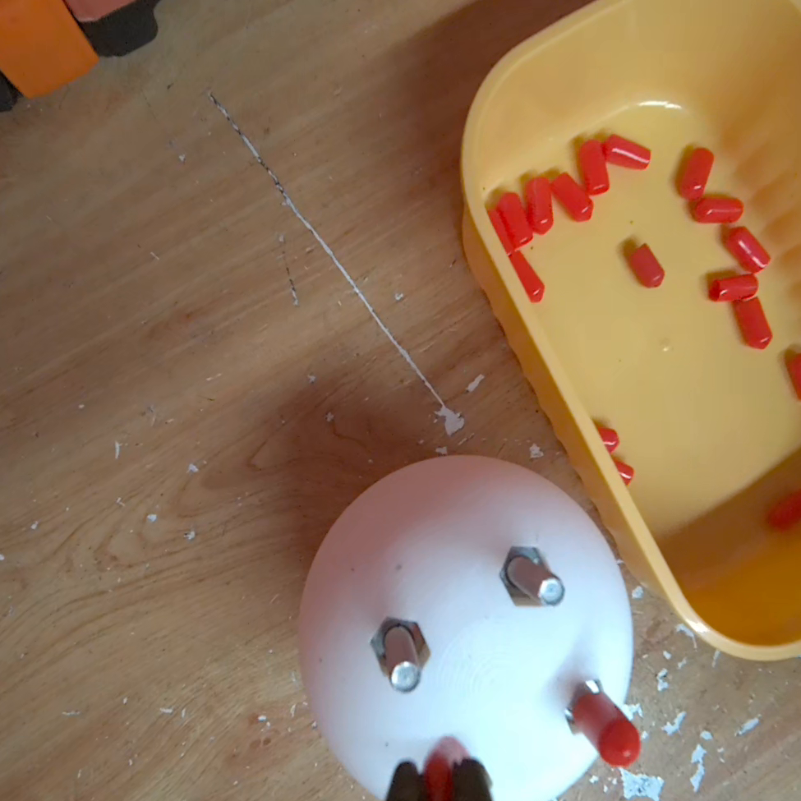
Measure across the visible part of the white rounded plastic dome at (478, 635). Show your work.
True span ≈ 10.6 cm
Edge pixels: (301, 605), (631, 661)
Span in the image = √((631 - 301)² + (661 - 605)²) = 335 px
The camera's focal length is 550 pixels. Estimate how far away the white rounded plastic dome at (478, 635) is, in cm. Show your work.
Distance from the camera = focal length × true span / span in the image = 550 × 10.6 / 335 = 17.4 cm
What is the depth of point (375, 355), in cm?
26.0
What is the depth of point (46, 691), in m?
0.239
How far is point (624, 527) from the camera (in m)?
0.224
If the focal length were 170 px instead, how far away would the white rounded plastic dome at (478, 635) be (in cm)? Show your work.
Distance from the camera = focal length × true span / span in the image = 170 × 10.6 / 335 = 5.4 cm
